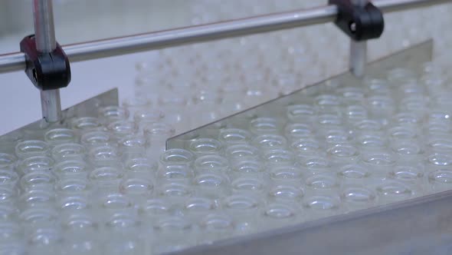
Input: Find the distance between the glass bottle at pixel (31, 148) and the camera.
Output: Approx. 68.0 cm.
